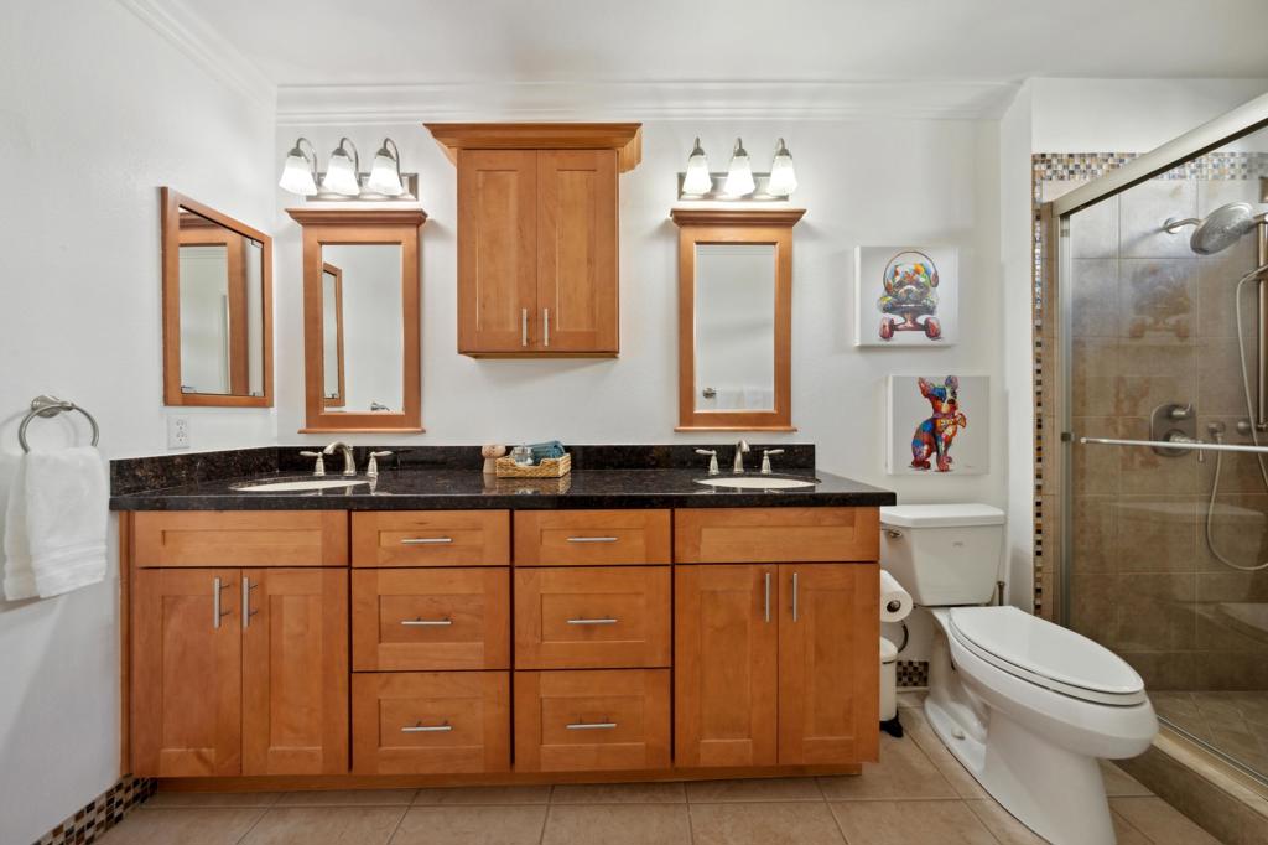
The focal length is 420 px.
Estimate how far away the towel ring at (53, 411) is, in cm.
108.6
